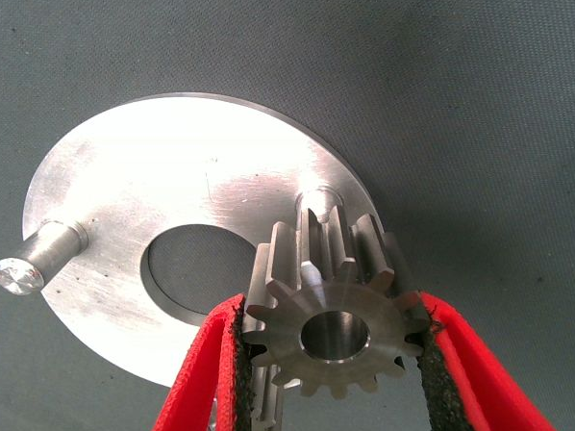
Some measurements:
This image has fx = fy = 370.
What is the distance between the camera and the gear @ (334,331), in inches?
3.4 inches
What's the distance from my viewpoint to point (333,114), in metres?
0.115 metres
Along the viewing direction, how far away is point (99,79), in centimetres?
11.3 centimetres
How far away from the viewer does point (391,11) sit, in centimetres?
10.1 centimetres
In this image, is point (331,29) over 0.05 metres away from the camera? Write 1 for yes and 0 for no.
1
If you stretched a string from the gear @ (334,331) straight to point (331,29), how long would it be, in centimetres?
8.1 centimetres
